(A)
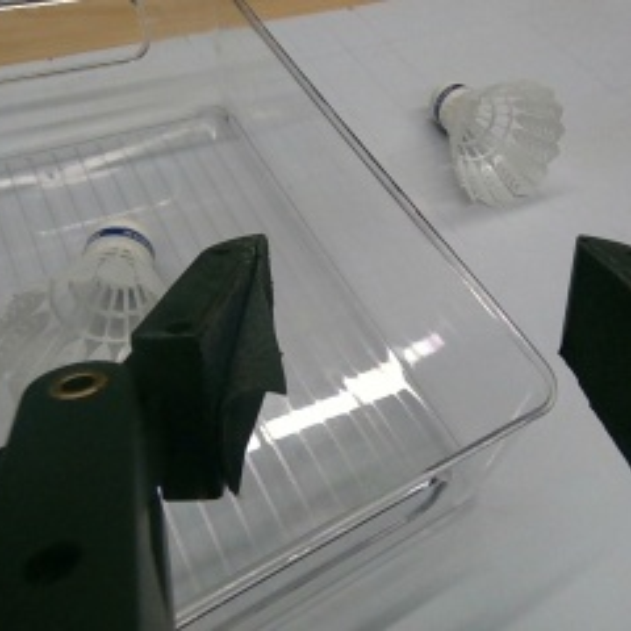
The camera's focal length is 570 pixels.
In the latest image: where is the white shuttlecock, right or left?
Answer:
Right
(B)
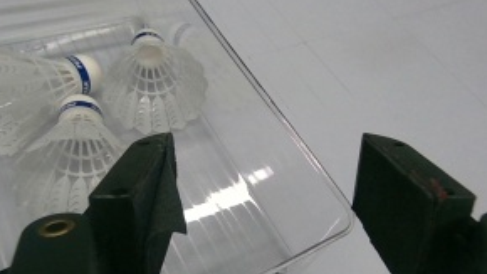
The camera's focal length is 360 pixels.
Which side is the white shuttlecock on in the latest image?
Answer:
Left
